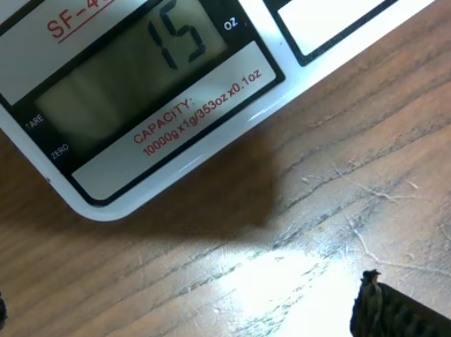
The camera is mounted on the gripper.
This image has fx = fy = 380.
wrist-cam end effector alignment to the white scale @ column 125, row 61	1 centimeter to the left, 5 centimeters up.
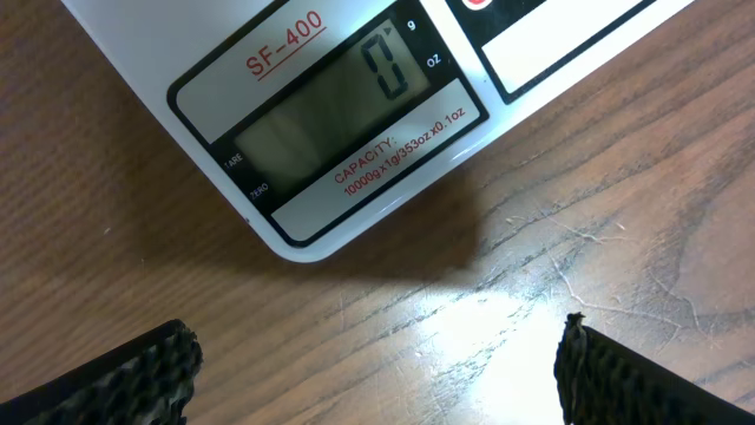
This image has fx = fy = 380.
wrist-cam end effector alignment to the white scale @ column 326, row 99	1 centimeter to the left, 5 centimeters up.
